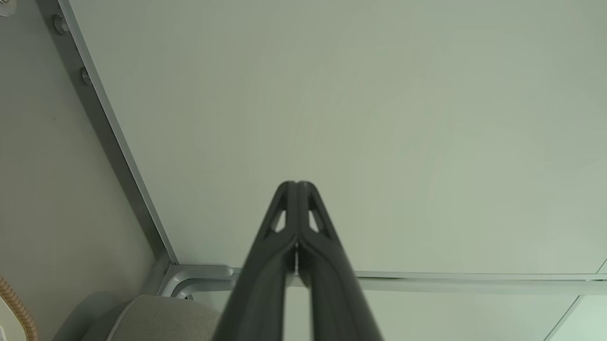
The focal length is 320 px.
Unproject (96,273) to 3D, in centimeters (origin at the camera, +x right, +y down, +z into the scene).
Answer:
(-45.3, 22.7, 66.2)

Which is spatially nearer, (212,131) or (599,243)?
(212,131)

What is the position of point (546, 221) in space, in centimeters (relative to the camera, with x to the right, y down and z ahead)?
(52.4, 11.0, 69.4)

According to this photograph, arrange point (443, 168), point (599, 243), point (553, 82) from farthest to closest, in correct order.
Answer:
point (599, 243) → point (443, 168) → point (553, 82)

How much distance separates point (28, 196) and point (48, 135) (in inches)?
4.72

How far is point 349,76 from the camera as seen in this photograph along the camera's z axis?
21.85 inches

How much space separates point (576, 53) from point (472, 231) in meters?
0.40

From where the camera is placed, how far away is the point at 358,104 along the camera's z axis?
583mm

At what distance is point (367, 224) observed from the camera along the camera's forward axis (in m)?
0.75

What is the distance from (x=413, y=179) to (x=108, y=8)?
0.64 metres

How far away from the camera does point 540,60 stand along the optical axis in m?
0.51

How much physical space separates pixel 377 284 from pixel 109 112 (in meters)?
0.77

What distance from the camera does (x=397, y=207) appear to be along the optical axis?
0.71 metres

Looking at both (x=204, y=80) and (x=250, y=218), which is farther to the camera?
(x=250, y=218)

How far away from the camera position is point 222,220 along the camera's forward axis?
76.8 centimetres

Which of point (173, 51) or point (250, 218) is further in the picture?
point (250, 218)

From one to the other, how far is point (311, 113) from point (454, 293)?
632 mm

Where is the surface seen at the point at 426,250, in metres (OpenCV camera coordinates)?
(0.301, 0.197, 0.787)

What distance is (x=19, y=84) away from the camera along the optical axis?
49.4 cm

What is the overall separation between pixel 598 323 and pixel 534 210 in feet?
1.99

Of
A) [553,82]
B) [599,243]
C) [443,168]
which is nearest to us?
[553,82]

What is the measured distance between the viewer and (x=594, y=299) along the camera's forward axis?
0.88m

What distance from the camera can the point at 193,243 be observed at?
0.82 m
